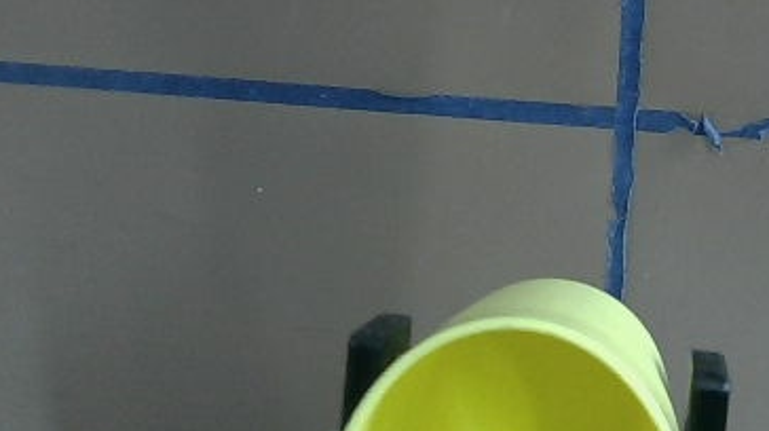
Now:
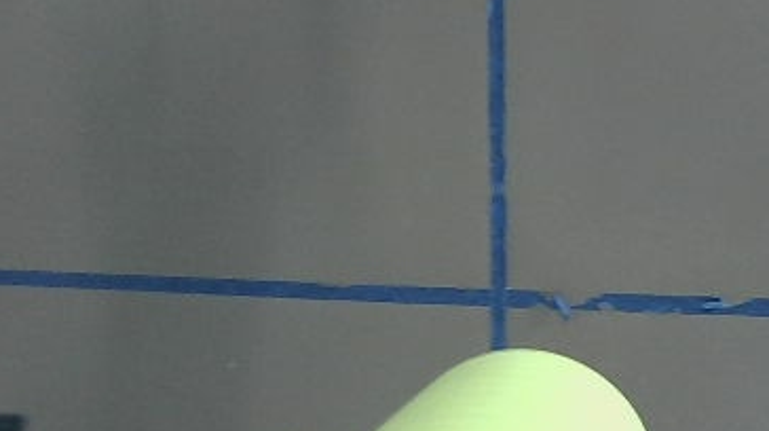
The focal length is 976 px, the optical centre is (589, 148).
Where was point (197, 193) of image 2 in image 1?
out of view
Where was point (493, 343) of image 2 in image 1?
[617, 174]
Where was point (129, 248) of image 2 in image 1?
[105, 33]
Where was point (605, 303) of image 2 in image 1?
[767, 130]
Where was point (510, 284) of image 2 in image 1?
[642, 102]
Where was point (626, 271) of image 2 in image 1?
out of view
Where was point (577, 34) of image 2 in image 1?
out of view
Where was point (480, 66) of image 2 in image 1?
out of view
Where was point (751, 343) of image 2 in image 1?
out of view
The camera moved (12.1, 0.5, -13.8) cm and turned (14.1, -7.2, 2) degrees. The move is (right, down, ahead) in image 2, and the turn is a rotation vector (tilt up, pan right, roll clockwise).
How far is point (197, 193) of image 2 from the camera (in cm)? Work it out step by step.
In image 1: out of view, so can't triangulate
Depth ≈ 58.4 cm
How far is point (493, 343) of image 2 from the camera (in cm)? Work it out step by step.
In image 1: (617, 174)
Lens distortion: small
Corrected for the turn = (617, 174) rotated by (-14.1, 7.2, -2) degrees = (750, 420)
Disparity in x = 750 - 493 = 257 px
Pixels from centre = 750 - 589 = 161 px
Depth = (focal length × move right - pixels from centre × move ahead) / disparity = (976 × 12.1 - 161 × (-13.8)) / 257 = (11809.6 - (-2221.8)) / 257 = 14031.4 / 257 = 54.6 cm
